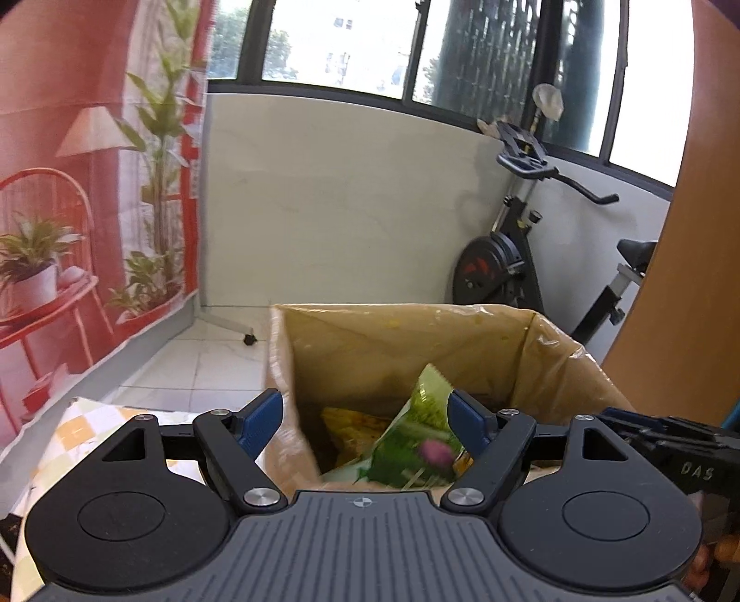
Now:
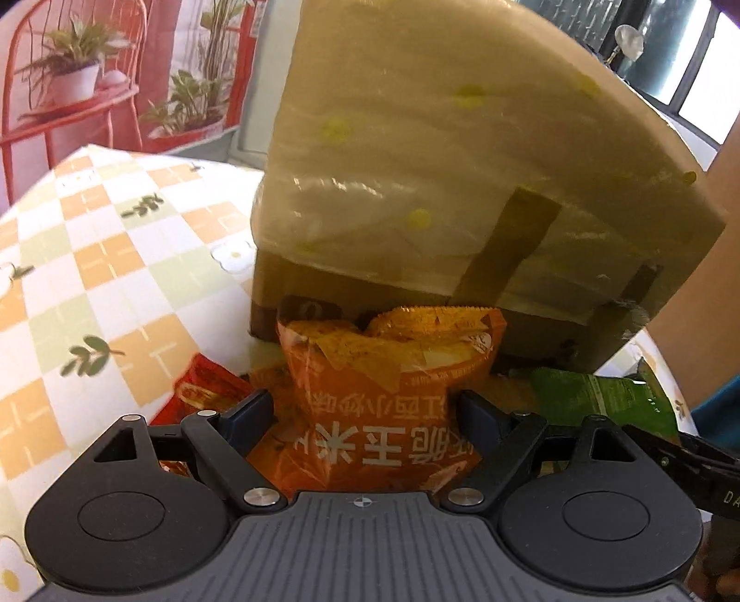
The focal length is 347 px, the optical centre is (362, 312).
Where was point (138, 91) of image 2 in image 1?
[98, 281]
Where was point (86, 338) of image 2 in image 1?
out of view
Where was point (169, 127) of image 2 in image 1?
[134, 309]
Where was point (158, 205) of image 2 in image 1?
hidden
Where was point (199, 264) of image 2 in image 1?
hidden
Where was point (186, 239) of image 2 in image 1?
hidden
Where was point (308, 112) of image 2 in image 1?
hidden
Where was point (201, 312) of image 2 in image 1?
hidden
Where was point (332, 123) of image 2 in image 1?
hidden
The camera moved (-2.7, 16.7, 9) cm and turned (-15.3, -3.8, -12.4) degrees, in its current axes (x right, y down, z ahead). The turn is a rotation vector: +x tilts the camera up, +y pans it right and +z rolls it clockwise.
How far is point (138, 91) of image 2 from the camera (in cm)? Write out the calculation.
Same point in image 1: (98, 281)
Lens distortion: too large to triangulate
Depth ≈ 65.9 cm
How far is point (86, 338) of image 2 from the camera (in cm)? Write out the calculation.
Same point in image 1: out of view, so can't triangulate
Depth ≈ 17.7 cm
